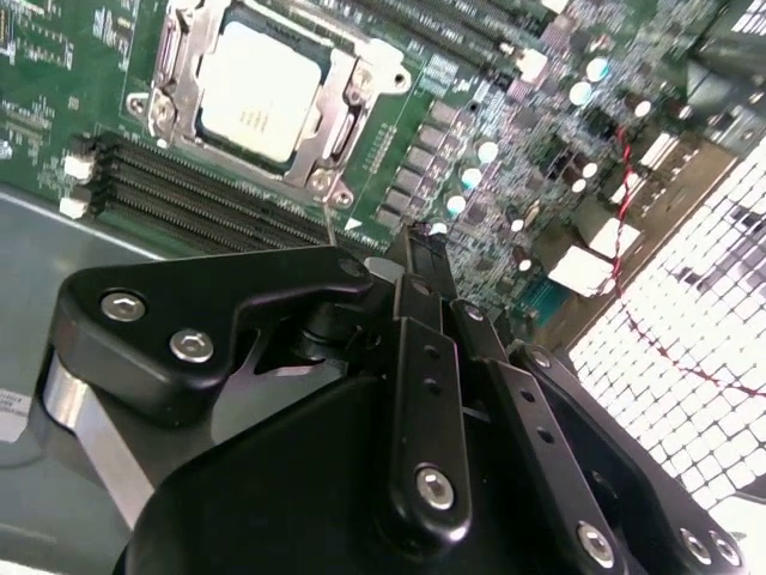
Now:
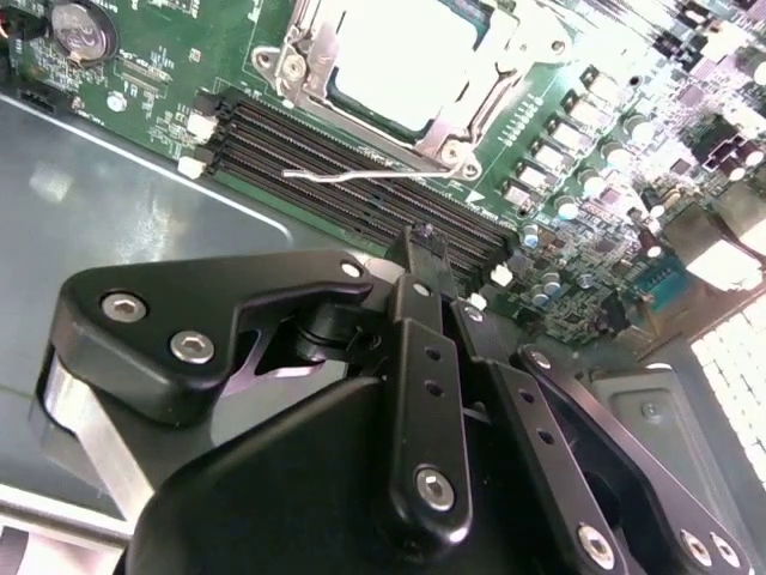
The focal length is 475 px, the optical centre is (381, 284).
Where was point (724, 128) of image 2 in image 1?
[562, 146]
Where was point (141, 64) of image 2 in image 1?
[24, 113]
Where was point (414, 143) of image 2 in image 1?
[283, 174]
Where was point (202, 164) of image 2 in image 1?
[84, 204]
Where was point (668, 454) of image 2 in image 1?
hidden
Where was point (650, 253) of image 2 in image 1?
[521, 267]
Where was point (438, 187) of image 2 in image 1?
[316, 216]
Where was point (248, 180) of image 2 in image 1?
[136, 220]
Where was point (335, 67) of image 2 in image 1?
[200, 107]
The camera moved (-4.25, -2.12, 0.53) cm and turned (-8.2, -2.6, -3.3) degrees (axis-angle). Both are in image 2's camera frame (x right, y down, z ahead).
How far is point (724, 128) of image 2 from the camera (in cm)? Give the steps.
Match in image 1: (562, 146)
Lens distortion: small
Without the rotation = (562, 146) rotated by (8.2, 2.6, 3.3) degrees = (608, 77)
Shift in x = 608 − 724 = -116 px
Pixels from centre = 608 − 381 = 227 px
Depth = (focal length × move right − pixels from centre × move ahead) ÷ shift = (475 × (-4.25) − 227 × 0.53) ÷ (-116) = (-2018.75 − 120.31) ÷ (-116) = -2139.06 ÷ (-116) = 18.4 cm
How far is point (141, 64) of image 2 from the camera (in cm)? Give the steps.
Match in image 1: (24, 113)
Lens distortion: small
Without the rotation = (24, 113) rotated by (8.2, 2.6, 3.3) degrees = (47, 18)
Shift in x = 47 − 141 = -94 px
Pixels from centre = 47 − 381 = -334 px
Depth = (focal length × move right − pixels from centre × move ahead) ÷ shift = (475 × (-4.25) − (-334) × 0.53) ÷ (-94) = (-2018.75 − (-177.02)) ÷ (-94) = -1841.73 ÷ (-94) = 19.6 cm
